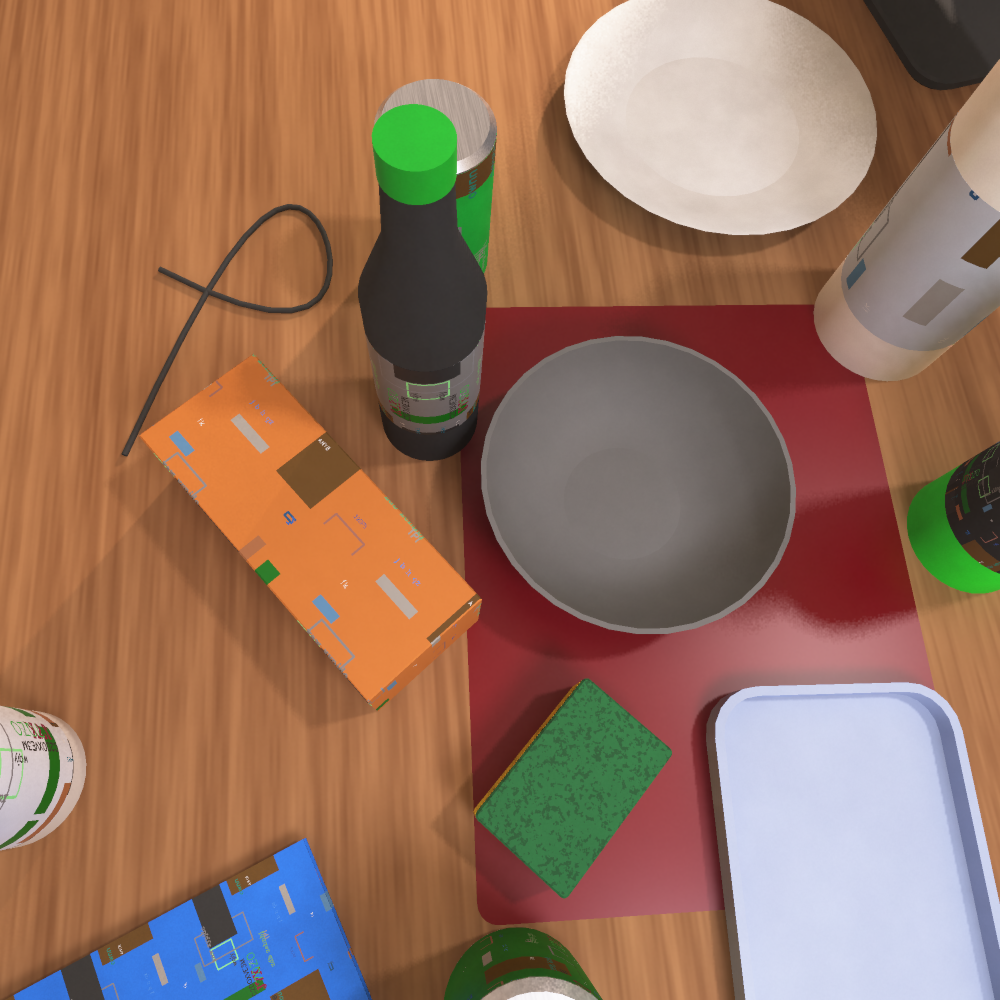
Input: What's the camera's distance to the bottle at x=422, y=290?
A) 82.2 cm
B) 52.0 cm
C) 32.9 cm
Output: C)
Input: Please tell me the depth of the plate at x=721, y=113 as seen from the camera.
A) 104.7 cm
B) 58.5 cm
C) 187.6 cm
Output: B)
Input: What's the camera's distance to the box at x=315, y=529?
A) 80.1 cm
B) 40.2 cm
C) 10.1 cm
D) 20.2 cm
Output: B)
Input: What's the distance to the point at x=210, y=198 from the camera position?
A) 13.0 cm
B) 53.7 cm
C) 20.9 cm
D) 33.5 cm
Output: B)
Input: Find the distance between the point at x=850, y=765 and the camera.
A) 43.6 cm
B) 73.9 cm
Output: A)
